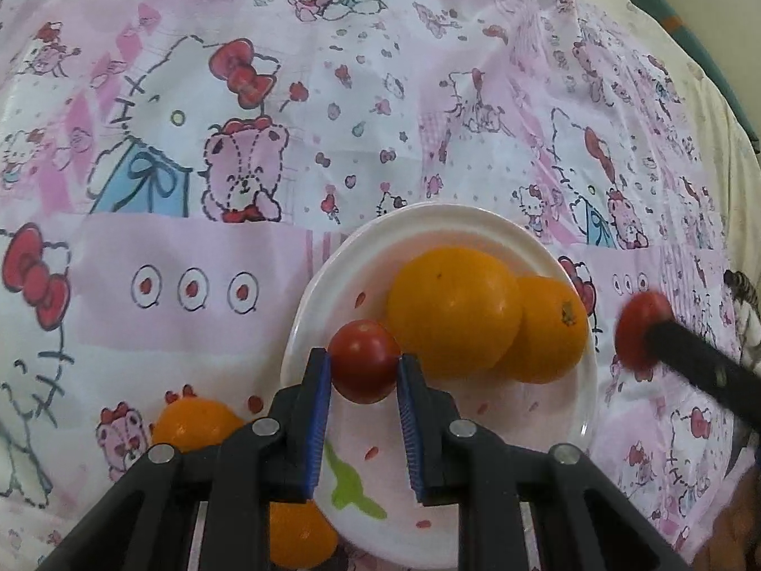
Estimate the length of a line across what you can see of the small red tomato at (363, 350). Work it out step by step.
Physical size: about 3.1 cm
Edges: (359, 320), (371, 403)
Apparent size = sqrt((371 - 359)^2 + (403 - 320)^2) = 84 px
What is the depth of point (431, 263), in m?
0.151
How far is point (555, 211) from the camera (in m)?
0.229
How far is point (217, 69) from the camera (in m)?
0.164
